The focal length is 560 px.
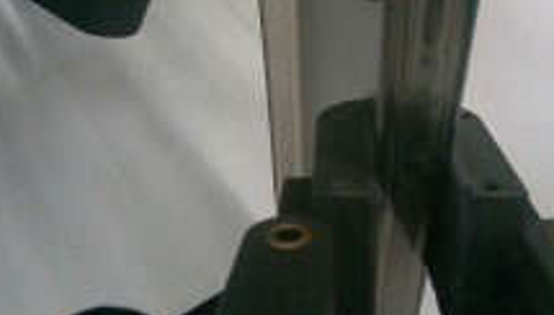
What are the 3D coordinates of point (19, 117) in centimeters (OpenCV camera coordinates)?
(-12.8, -2.1, 29.7)

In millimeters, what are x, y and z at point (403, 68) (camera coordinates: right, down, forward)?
(17, -12, 71)

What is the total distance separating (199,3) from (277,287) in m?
0.276

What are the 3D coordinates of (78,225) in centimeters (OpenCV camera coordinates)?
(-8.6, 2.9, 26.0)

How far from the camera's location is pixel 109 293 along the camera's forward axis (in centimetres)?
24.1

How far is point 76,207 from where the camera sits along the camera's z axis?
0.265 metres

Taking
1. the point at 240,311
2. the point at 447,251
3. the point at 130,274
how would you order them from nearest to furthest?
the point at 240,311 → the point at 447,251 → the point at 130,274

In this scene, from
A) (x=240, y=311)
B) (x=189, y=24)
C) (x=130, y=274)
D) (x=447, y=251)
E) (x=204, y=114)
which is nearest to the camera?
(x=240, y=311)

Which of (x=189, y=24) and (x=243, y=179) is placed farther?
(x=189, y=24)

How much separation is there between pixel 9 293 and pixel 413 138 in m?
0.222

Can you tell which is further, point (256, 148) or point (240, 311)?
point (256, 148)

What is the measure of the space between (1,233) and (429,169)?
23.5cm

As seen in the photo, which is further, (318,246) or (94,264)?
(94,264)

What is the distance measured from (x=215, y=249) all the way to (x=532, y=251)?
7.33 inches

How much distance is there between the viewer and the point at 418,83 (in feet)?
0.239

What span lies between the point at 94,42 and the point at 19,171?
80mm

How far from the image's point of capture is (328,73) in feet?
0.384

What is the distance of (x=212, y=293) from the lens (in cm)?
23.3

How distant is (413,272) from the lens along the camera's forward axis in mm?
94

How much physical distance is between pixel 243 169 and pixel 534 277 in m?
0.200

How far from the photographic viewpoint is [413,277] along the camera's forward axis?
0.095 meters

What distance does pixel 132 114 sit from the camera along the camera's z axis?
0.936ft

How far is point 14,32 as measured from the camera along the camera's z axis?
329mm
